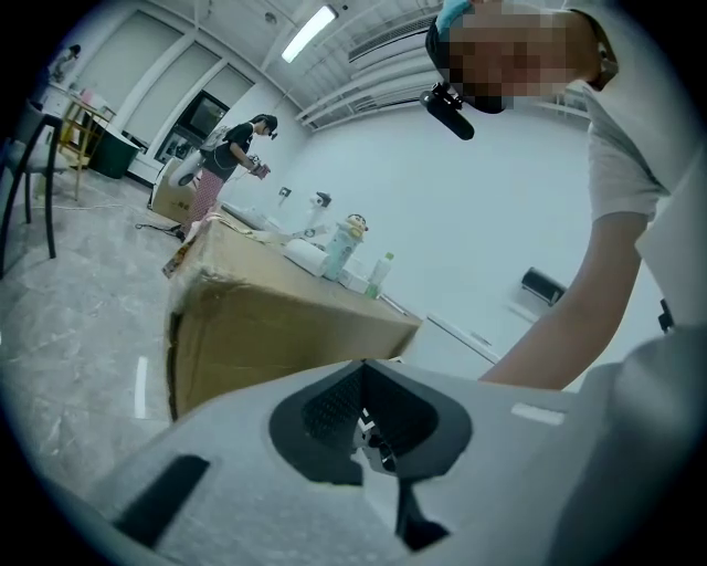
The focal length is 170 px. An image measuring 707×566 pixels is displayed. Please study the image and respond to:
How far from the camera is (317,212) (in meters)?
1.62

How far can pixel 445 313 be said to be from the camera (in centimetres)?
72.5

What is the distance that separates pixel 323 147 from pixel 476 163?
2360 millimetres

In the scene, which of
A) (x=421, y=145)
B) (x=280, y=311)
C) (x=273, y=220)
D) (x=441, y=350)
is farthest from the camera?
(x=273, y=220)

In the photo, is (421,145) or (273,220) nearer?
(421,145)

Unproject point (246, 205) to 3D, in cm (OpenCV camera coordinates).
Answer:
(-211.6, -144.1, 265.8)

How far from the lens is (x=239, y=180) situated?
2.39 m

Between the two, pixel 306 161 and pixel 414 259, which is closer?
pixel 414 259

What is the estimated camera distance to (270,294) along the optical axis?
0.15 meters

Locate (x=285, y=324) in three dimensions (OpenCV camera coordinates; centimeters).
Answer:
(-8.7, 5.2, 18.5)

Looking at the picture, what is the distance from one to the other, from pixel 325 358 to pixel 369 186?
1383 millimetres

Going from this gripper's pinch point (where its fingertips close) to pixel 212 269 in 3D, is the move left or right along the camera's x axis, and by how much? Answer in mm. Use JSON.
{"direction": "left", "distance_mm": 131}

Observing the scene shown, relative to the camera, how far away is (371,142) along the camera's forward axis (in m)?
1.50

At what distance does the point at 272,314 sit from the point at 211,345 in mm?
73

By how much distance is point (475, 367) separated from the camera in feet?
1.33

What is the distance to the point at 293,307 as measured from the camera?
182 millimetres

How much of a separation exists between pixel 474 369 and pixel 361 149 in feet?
6.82

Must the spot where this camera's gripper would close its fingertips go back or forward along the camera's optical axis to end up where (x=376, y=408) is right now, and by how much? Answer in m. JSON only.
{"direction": "back", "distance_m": 0.021}

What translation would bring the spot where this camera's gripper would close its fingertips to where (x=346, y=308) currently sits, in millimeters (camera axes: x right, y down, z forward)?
(-27, -9, 152)

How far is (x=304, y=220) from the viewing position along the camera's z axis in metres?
1.73

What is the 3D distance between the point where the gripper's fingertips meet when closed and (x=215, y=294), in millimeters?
137

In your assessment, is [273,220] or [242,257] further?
[273,220]

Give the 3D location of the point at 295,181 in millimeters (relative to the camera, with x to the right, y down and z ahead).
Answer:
(-993, -1566, 2314)

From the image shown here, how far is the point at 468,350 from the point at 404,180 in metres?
1.15

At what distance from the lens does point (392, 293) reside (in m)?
0.91

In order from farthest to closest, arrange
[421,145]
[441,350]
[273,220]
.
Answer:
[273,220]
[421,145]
[441,350]

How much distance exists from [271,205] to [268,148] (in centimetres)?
117.6
